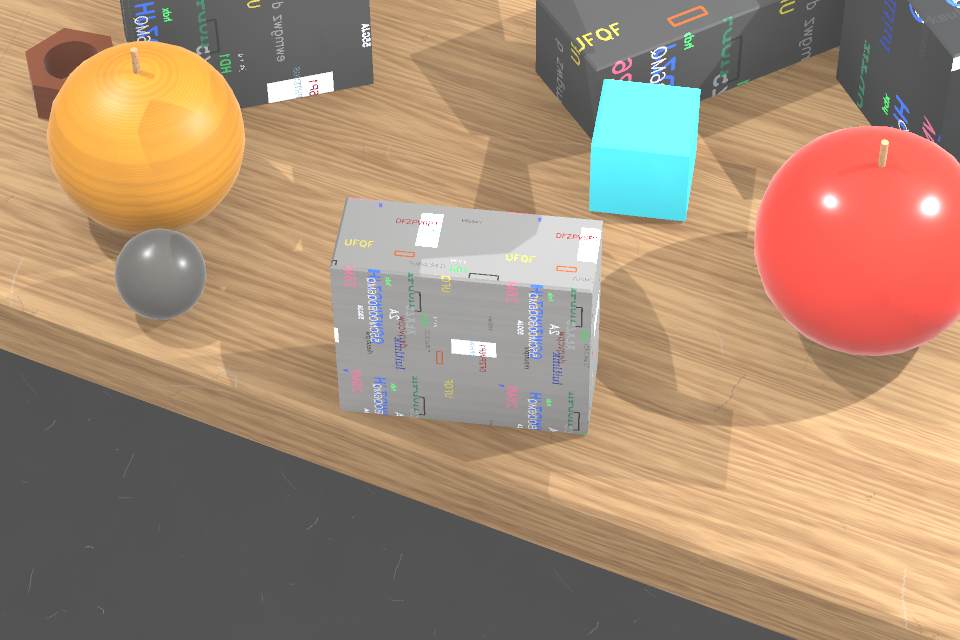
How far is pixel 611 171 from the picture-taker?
94.9cm

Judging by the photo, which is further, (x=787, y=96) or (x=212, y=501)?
(x=212, y=501)

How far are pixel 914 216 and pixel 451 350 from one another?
0.510 ft

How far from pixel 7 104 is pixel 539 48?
0.199 metres

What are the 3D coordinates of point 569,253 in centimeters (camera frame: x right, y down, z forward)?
(2.8, -2.1, 85.6)

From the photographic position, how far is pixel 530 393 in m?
0.886

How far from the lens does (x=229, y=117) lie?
3.066ft

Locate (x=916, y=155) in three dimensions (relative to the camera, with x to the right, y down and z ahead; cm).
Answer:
(14.3, -5.4, 88.5)

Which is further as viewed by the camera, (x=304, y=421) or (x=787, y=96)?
(x=787, y=96)

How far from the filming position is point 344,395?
900mm

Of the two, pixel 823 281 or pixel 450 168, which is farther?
pixel 450 168

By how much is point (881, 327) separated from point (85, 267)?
0.918ft

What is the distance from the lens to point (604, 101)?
95.5 cm

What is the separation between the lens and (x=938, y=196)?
2.876 feet

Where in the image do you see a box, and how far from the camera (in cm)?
(467, 314), 86.1 cm

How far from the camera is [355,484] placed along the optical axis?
1.731 m

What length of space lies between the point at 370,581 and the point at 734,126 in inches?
29.17

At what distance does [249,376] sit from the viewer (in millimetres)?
917
